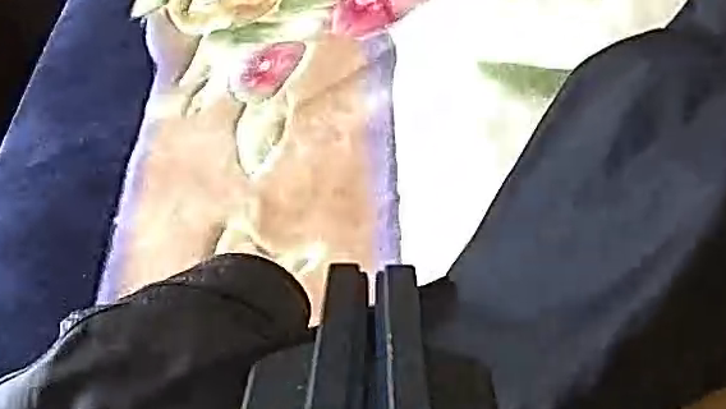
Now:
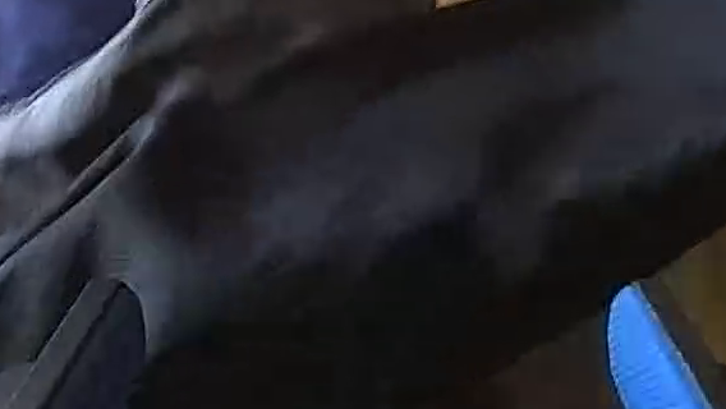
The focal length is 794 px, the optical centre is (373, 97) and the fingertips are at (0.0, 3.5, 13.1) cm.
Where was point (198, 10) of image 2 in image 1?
[103, 341]
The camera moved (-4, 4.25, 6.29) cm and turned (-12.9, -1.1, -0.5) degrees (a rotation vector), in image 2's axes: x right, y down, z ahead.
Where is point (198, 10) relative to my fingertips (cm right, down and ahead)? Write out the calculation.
In image 1: (103, 341)
Lens distortion: too large to triangulate
Depth by eye: about 17.7 cm
Right of the camera = (x - centre x) * depth / focal length = (198 - 373) * 17.7 / 794 = -3.9 cm
Down from the camera = (y - centre y) * depth / focal length = (10 - 97) * 17.7 / 794 = -1.9 cm
Offset = (right, down, depth) - fingertips = (-3.9, -1.9, 17.7) - (0.0, 3.5, 13.1) = (-3.9, -5.4, 4.6) cm
Between the fingers? no
